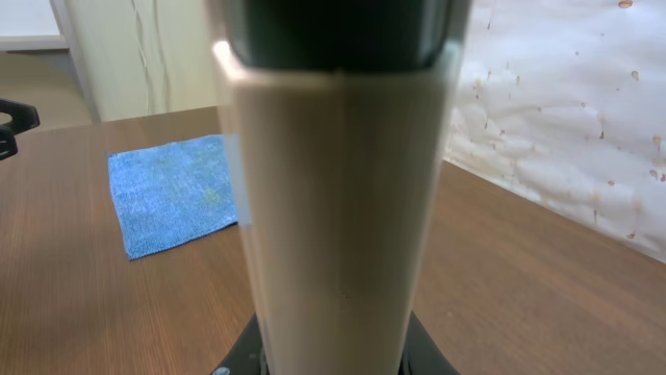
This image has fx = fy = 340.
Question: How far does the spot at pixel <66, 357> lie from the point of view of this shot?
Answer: 0.262 meters.

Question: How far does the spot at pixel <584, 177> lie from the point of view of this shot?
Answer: 0.423 meters.

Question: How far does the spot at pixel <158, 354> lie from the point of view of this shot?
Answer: 0.266 meters.

